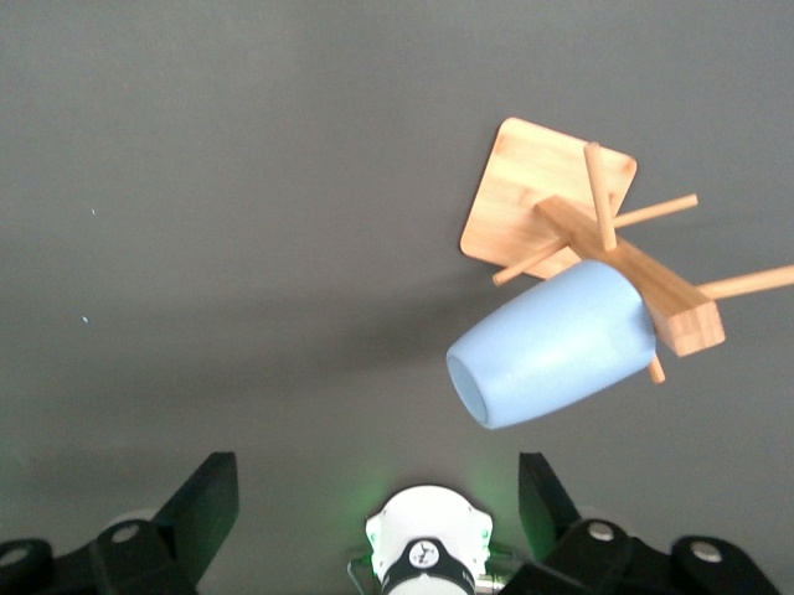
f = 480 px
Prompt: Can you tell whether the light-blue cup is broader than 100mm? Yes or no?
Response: No.

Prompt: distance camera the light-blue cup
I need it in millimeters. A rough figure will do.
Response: 264mm.

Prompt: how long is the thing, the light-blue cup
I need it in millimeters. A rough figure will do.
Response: 117mm.

